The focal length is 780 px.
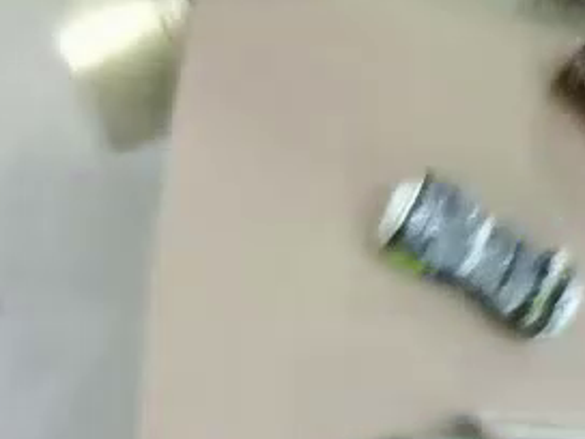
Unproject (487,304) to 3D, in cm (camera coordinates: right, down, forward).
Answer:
(12.4, 5.4, 48.7)

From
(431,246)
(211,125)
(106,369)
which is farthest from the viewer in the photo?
(106,369)

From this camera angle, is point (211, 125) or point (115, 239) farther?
point (115, 239)

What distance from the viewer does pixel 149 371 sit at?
0.466 metres

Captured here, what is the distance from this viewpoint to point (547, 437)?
1.408 feet

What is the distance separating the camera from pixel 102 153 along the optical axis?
53.01 inches

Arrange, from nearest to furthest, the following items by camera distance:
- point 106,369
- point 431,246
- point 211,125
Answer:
point 431,246 < point 211,125 < point 106,369

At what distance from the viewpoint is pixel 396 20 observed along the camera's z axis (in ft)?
1.863

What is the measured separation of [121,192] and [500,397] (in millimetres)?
960

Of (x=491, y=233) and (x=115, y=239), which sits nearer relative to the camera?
(x=491, y=233)

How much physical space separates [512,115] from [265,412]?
280 millimetres

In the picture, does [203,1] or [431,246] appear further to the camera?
[203,1]

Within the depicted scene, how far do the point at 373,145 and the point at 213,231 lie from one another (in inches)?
4.93

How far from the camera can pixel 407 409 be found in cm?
48.0

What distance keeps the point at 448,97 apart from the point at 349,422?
242 millimetres

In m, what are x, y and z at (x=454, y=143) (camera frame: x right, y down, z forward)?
(0.114, -0.055, 0.543)

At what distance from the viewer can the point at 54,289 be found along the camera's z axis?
1.262 m

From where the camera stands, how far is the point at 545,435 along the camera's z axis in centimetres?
43.1

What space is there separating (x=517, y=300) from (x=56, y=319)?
952mm

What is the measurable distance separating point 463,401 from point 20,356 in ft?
3.048

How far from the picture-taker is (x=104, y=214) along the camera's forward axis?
4.314ft

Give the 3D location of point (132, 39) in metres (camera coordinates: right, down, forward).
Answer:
(-0.302, -0.337, 1.419)

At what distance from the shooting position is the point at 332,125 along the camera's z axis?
0.533m
